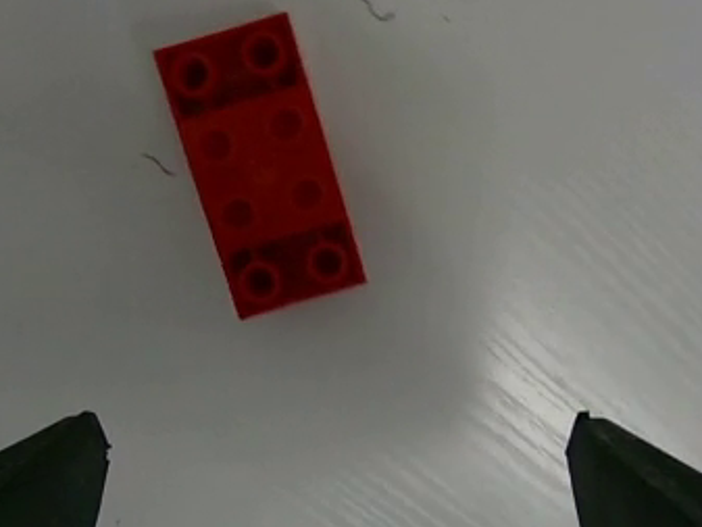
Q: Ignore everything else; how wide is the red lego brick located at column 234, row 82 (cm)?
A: Approximately 3.1 cm
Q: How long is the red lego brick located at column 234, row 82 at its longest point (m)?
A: Approximately 0.063 m
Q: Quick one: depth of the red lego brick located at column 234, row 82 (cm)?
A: Approximately 18.5 cm
